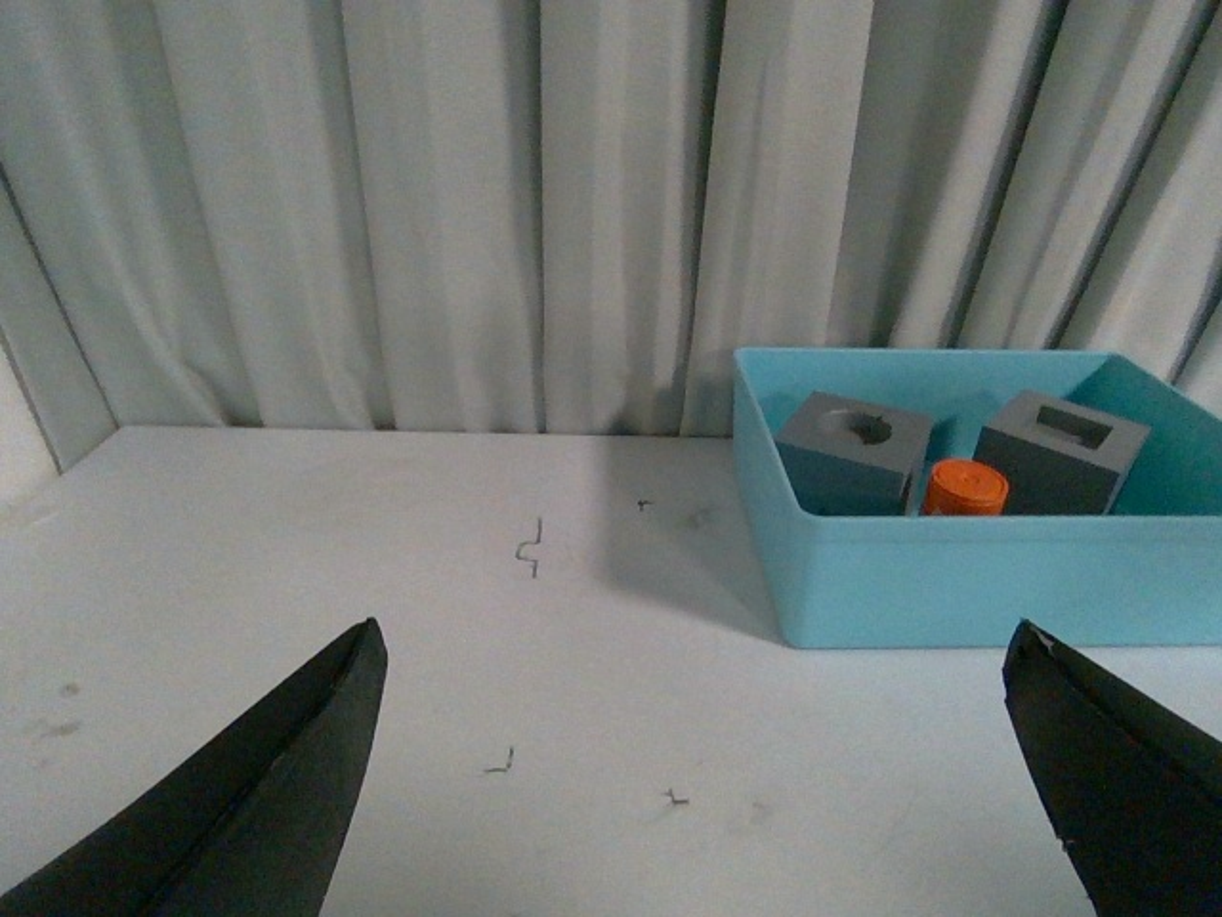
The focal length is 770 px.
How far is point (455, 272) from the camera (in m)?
0.581
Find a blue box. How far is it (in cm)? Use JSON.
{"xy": [850, 587], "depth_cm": 42.6}
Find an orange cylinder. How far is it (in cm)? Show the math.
Pixel: (965, 488)
Edges: (928, 487), (1009, 487)
Size in the image = 1009 - 928 = 81 px
True size ≈ 4.7 cm
Depth = focal length · true size / size in the image = 770 · 4.7 / 81 = 44.7 cm
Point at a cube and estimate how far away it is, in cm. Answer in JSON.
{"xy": [1066, 453], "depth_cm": 49.7}
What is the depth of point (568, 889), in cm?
33.5
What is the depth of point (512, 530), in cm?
55.9
